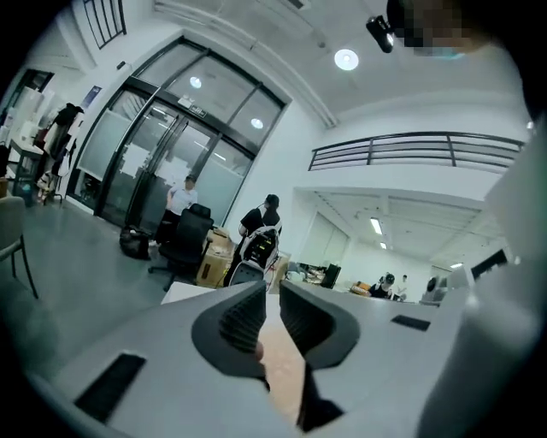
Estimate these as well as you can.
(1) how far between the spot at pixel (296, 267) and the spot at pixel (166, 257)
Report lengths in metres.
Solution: Around 2.90 m.
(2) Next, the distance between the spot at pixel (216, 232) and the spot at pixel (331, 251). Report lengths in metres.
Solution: Around 3.98 m.
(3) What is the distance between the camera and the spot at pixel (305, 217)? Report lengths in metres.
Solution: Around 3.34 m.
